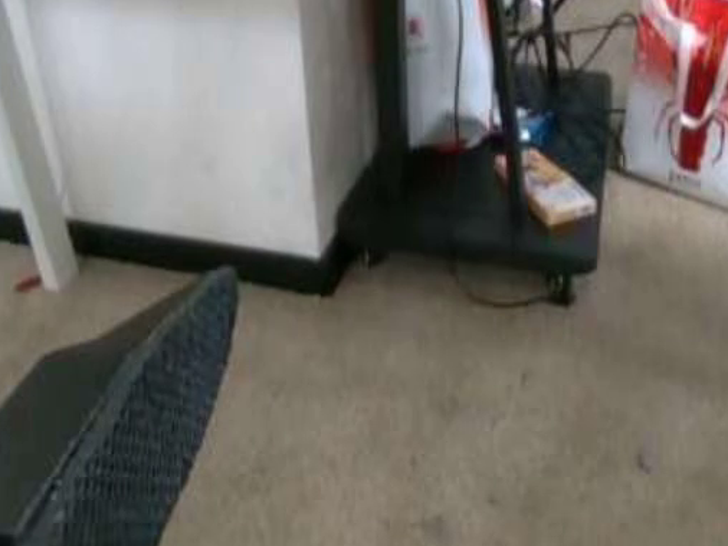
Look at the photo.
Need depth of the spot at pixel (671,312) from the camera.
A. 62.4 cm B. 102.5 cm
B

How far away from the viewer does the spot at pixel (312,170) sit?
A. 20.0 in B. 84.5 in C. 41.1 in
C

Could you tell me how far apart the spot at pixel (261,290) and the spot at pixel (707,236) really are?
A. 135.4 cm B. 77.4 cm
B

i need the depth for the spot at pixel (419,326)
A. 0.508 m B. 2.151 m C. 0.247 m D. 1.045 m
D

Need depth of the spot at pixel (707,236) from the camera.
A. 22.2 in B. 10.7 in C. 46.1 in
C

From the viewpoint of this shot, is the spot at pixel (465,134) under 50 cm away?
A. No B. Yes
A

